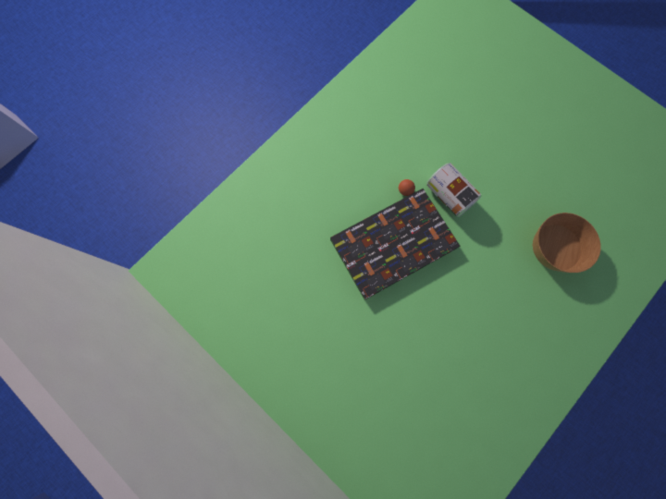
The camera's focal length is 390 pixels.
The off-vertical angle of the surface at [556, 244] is 90 degrees.
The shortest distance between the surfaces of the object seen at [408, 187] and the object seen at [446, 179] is 27 mm.
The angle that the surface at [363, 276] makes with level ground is 0 degrees.
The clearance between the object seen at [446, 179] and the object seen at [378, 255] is 11 mm.
